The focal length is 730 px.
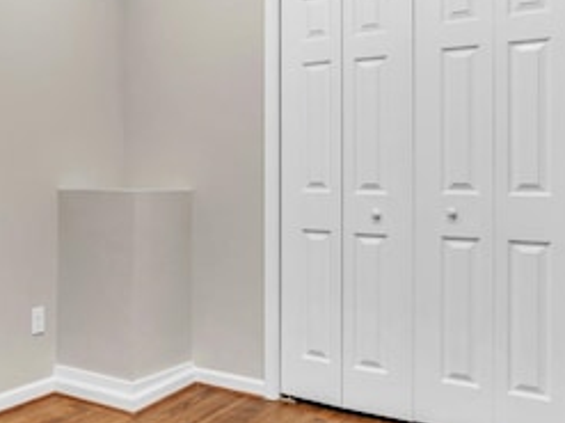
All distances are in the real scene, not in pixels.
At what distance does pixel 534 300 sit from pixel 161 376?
1551mm

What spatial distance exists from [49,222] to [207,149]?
830 millimetres

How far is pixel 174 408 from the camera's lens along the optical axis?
3216 millimetres

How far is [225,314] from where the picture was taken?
352cm

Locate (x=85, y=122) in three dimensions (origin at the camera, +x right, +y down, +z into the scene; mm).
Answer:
(-945, -430, 3408)

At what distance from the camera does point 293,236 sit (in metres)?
3.38

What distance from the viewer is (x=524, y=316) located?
303 cm

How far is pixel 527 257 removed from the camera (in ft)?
9.88

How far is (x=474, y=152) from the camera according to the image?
3054 millimetres

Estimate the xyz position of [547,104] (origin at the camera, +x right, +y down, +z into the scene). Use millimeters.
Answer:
(938, -400, 2938)

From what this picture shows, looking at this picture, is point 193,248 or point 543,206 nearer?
point 543,206

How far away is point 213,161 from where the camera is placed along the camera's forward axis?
3.49 metres

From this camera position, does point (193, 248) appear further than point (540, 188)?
Yes

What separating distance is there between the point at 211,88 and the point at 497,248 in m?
1.41

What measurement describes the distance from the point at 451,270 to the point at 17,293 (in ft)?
5.90

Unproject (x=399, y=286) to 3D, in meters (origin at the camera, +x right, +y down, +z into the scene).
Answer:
(0.45, 0.31, 3.21)

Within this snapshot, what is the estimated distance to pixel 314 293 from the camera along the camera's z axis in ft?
11.0

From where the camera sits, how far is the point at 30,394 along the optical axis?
3.13 meters

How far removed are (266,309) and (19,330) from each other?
44.1 inches

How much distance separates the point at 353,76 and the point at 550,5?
0.75 metres
